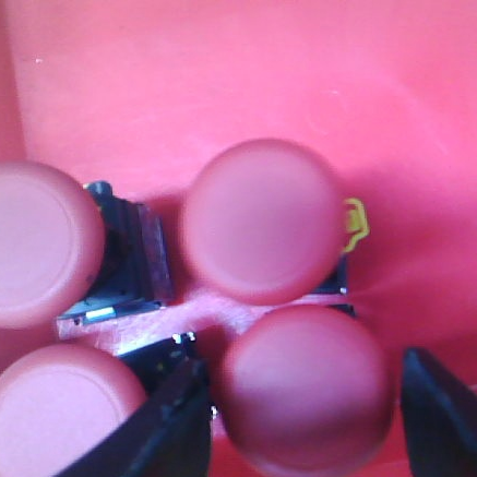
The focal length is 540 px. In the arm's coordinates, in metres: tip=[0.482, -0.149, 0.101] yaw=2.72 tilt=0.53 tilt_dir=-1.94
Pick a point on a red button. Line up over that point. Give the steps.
Red button: at (309, 393)
Going straight down, the gripper lands at: (312, 396)
Offset right in the image ≈ -0.001 m
Offset up in the image ≈ 0.002 m
Image right, in the arm's axes = (cos(yaw), sin(yaw)) = (cos(2.72), sin(2.72)) = (-0.912, 0.409)
Image up, in the arm's axes = (-sin(yaw), cos(yaw)) = (-0.409, -0.912)
Move = offset right × image right + offset up × image up = -0.001 × (-0.912, 0.409) + 0.002 × (-0.409, -0.912) = (0.000, -0.002) m
Target = tip + move = (0.482, -0.149) + (0.000, -0.002) = (0.482, -0.151) m
Distance to move = √(0.000² + (-0.002)²) = 0.002 m
Lined up to begin with (within 0.02 m)? 0.002 < 0.02, so yes
